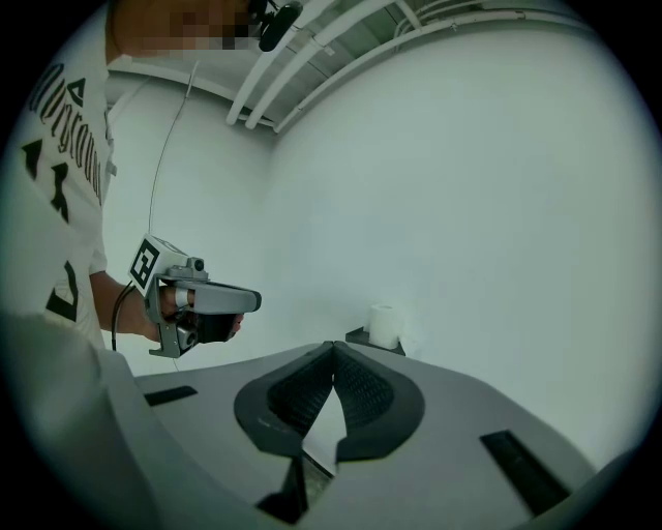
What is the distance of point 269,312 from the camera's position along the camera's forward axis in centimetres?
97.0

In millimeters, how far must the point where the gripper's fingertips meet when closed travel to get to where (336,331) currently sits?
524

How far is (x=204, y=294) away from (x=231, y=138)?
164.5 centimetres

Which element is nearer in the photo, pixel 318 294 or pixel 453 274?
pixel 453 274

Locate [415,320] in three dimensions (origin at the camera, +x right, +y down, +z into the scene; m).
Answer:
(0.235, 0.159, 0.400)

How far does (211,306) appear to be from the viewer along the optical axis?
16.0cm

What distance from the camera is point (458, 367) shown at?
0.976 ft

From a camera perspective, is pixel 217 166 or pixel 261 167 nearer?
pixel 217 166

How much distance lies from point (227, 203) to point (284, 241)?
68.7 cm

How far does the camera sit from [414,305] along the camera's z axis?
0.408m

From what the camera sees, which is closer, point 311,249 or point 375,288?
point 375,288

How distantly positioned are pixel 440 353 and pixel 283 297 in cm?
77.2

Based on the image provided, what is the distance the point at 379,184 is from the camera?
1.713ft

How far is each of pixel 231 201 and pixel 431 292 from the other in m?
1.434

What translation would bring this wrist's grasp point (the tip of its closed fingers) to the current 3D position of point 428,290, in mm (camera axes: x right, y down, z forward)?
(271, 18, 280)

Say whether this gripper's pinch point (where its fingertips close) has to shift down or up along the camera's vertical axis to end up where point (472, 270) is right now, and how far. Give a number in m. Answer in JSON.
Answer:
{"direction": "up", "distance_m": 0.037}

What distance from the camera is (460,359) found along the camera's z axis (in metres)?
0.300

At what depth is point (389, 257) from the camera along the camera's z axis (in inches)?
18.79

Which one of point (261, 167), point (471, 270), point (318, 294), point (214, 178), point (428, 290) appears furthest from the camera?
point (261, 167)

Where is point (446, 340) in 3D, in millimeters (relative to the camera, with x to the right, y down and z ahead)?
(300, 200, 335)

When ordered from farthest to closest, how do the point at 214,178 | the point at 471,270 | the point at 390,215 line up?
the point at 214,178, the point at 390,215, the point at 471,270

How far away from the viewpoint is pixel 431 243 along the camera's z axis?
0.392 m

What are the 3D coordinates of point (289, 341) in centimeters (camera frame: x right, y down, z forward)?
(-23.8, 42.2, 79.2)

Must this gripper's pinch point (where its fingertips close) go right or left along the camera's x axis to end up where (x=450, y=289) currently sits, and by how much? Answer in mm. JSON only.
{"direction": "right", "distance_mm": 313}

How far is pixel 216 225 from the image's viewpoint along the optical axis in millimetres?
1021

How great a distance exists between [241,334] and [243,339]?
0.126 ft

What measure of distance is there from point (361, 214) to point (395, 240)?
0.172 m
